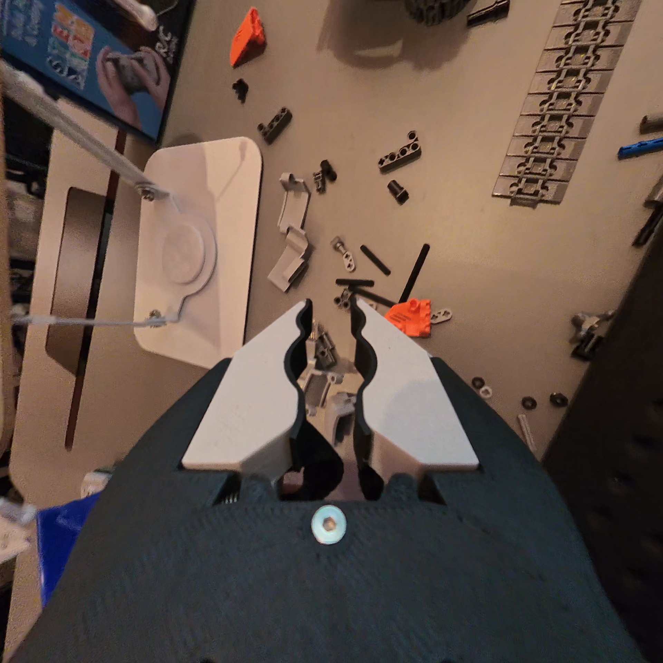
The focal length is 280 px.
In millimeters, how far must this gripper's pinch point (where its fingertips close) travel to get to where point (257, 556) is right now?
119

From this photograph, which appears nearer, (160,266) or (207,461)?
(207,461)

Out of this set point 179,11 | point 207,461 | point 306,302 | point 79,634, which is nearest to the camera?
point 79,634

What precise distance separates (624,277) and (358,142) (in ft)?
0.643

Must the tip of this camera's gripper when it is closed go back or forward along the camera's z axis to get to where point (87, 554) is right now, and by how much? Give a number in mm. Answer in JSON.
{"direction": "back", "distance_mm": 103}

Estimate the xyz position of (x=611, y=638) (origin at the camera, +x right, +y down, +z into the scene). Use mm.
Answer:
(41, 45, 41)

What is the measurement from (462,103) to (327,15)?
0.143 metres

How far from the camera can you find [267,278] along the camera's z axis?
0.851 ft

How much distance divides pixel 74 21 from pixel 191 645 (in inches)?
15.76

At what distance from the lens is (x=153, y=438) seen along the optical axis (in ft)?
0.224

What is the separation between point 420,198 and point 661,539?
0.233 m

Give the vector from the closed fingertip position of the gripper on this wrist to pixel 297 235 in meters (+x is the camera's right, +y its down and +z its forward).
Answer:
(-0.028, -0.064, 0.077)

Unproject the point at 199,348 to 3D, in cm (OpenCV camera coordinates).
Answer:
(-13.9, 1.8, 29.2)

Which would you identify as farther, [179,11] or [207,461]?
[179,11]

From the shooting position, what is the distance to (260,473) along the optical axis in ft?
0.218

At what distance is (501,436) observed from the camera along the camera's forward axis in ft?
0.224

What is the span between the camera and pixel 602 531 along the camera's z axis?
0.148m

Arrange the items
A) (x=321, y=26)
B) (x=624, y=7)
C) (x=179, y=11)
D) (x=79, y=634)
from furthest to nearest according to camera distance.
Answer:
(x=179, y=11), (x=321, y=26), (x=624, y=7), (x=79, y=634)

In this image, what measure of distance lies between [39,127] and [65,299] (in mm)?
1079

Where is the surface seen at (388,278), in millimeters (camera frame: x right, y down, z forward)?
(44, -41, 213)

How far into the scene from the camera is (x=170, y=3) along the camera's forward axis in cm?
26.8

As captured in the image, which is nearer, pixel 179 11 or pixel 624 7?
pixel 624 7

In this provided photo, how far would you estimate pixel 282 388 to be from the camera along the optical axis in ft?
0.269

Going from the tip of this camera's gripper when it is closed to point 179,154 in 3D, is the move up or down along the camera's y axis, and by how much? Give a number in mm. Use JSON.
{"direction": "up", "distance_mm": 172}

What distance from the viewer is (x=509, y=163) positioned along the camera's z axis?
17.8 centimetres

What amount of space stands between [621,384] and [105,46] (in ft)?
1.517

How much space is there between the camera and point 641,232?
15.2 centimetres
